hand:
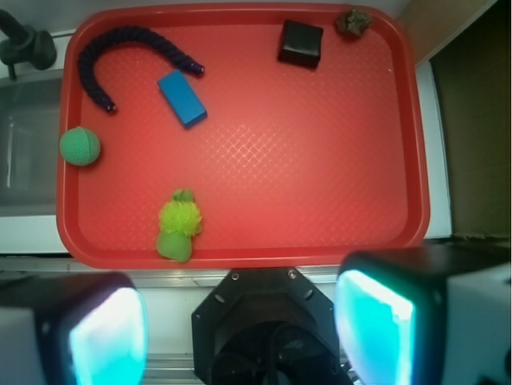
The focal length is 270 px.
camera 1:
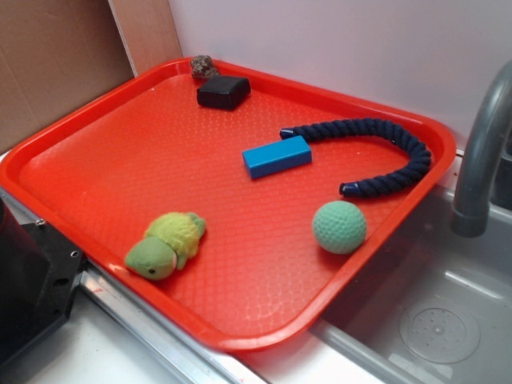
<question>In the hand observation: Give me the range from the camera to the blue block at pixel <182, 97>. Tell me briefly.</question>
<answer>Estimated at 29.7 cm.</answer>
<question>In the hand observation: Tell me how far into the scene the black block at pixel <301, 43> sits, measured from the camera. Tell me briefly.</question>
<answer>Maybe 29.2 cm.</answer>
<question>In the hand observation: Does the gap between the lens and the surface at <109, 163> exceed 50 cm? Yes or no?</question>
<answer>No</answer>
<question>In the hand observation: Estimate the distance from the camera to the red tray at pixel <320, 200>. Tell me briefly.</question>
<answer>Around 30.1 cm.</answer>
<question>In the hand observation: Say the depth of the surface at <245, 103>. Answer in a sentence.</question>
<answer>The surface at <245, 103> sits about 30.7 cm away.</answer>
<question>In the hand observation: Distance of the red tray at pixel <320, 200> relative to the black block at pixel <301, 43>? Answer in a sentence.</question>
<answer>I get 17.9 cm.</answer>
